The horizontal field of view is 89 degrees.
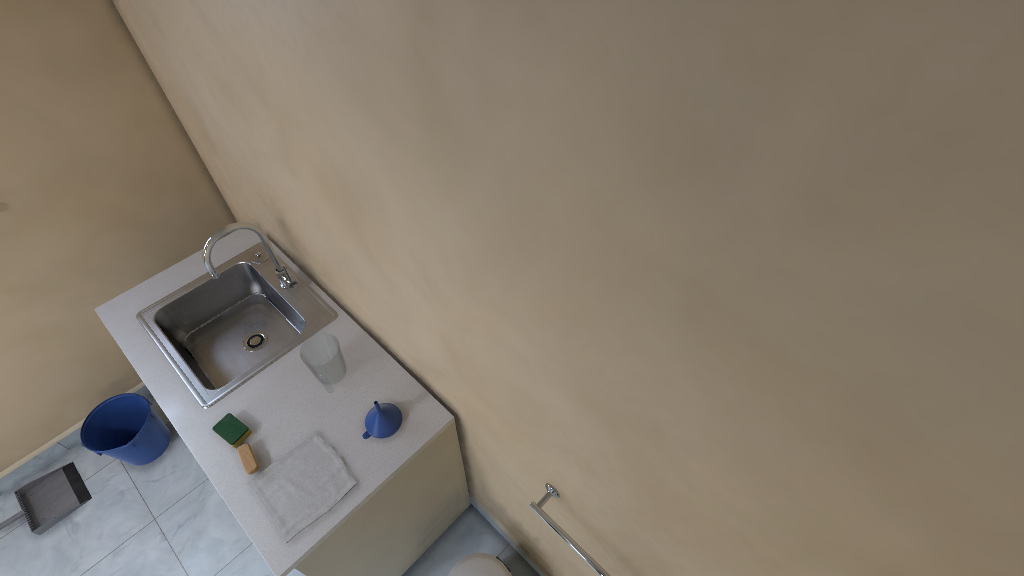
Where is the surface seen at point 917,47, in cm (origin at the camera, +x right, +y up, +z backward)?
(24.9, 14.7, -31.9)

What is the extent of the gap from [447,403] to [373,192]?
0.810 m

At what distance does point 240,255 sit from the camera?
204.4 centimetres

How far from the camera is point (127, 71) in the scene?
6.036 ft

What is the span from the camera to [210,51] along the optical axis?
1290 millimetres

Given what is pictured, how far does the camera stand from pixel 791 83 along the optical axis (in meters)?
0.382

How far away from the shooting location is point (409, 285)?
1.249 m

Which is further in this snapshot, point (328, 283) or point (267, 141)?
point (328, 283)

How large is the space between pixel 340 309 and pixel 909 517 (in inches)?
67.09

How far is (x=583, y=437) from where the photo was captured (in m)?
1.035

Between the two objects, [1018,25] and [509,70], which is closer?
[1018,25]

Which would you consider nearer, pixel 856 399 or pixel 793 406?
pixel 856 399

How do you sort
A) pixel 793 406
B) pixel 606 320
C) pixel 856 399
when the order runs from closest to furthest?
pixel 856 399 → pixel 793 406 → pixel 606 320

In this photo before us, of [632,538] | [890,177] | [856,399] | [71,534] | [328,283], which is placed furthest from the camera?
[71,534]

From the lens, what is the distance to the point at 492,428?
1453 mm

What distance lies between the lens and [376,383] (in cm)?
170.1

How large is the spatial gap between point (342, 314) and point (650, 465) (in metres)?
1.310

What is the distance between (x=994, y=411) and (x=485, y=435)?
4.166 ft

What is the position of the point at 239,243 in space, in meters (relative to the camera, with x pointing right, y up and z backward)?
(-1.094, 0.179, -2.090)

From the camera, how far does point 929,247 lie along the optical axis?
0.380 m

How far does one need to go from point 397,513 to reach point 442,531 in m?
0.604

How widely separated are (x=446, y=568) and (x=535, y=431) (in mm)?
1319

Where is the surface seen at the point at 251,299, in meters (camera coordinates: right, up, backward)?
(-1.065, -0.047, -2.127)
